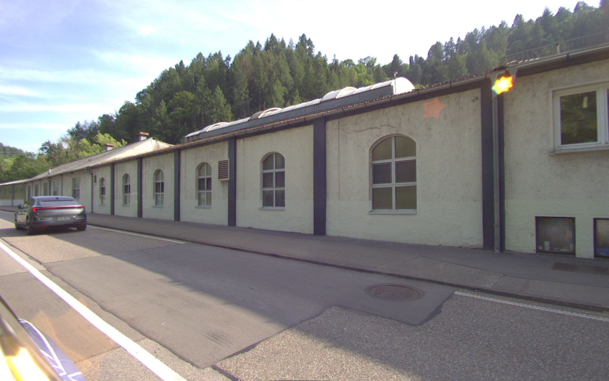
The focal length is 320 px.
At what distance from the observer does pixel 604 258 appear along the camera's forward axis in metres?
6.23

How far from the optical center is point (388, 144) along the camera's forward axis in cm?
937

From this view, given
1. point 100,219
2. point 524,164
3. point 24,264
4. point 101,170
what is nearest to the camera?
point 524,164

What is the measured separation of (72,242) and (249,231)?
6.10 meters

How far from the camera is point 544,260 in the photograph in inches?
258

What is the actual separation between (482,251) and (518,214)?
1120mm

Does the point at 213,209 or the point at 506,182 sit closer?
the point at 506,182

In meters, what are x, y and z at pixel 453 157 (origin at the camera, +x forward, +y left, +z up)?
(8.01, -3.88, 0.78)

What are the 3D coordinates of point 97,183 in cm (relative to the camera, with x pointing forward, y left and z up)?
(2626, 1680, 45)

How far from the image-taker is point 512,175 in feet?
23.6

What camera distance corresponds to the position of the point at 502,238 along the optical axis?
7032mm

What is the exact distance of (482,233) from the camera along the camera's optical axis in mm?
7505

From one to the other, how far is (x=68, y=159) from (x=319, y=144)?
86734 millimetres

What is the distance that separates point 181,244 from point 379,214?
243 inches

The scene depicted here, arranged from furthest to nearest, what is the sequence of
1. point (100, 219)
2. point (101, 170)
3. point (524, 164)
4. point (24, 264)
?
point (101, 170)
point (100, 219)
point (24, 264)
point (524, 164)

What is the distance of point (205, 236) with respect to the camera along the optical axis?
11409mm

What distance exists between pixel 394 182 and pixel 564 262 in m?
4.16

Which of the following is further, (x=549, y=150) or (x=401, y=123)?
(x=401, y=123)

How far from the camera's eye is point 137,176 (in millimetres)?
20706

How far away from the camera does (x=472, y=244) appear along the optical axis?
768 centimetres

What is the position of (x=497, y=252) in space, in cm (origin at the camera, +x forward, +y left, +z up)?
(720, -450, -139)

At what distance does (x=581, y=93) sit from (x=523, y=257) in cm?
353

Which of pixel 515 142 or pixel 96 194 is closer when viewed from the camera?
pixel 515 142
